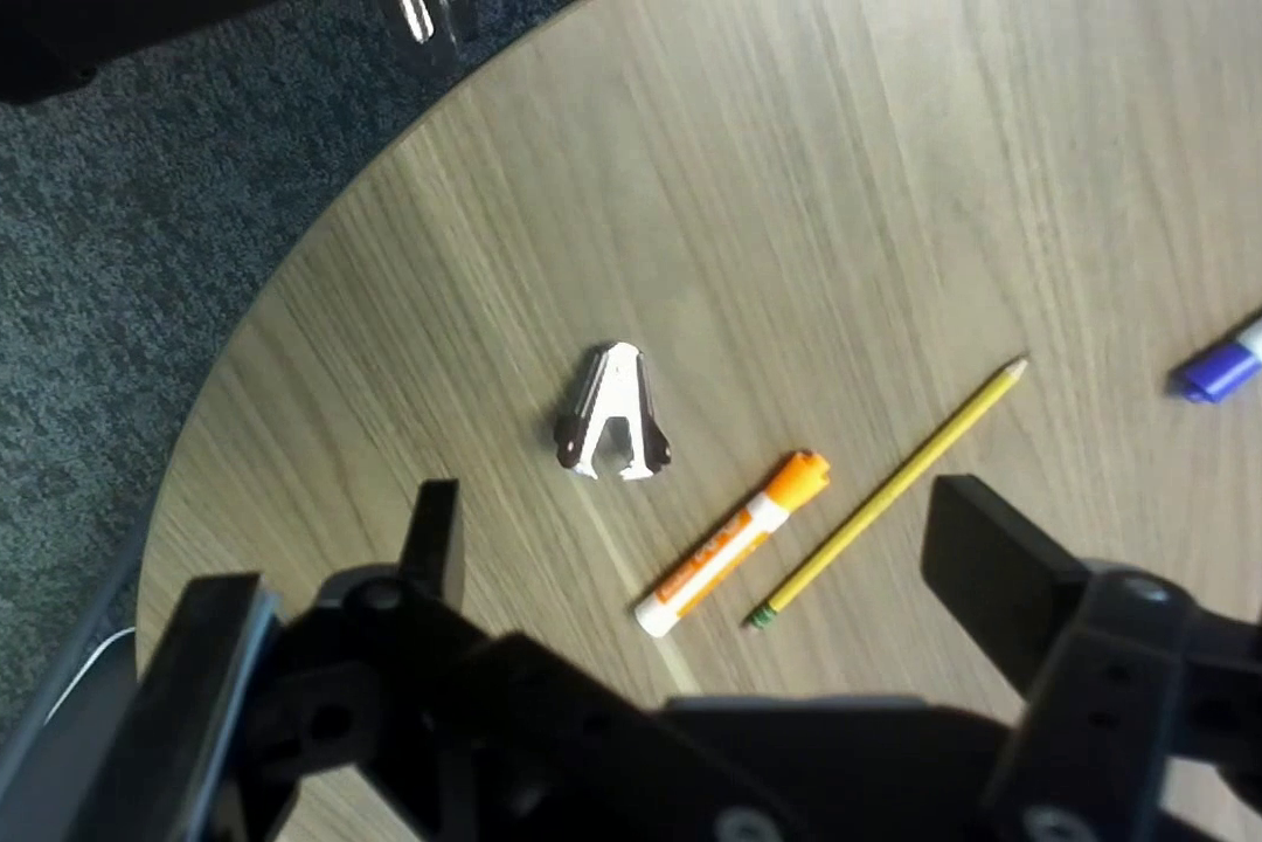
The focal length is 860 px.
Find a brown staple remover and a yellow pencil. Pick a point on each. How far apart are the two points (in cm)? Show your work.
Brown staple remover: at (619, 392), depth ≈ 37.1 cm
Yellow pencil: at (890, 491), depth ≈ 40.7 cm
Difference across the image ≈ 13.9 cm
Depth difference = 40.7 − 37.1 = 3.6 cm
Distance = √(difference across the image² + depth difference²) = √(13.9² + 3.6²) = 14.4 cm
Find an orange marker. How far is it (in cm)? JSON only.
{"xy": [733, 543], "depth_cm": 41.1}
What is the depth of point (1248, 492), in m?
0.418
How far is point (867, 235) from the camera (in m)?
0.348
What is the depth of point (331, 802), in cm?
51.0
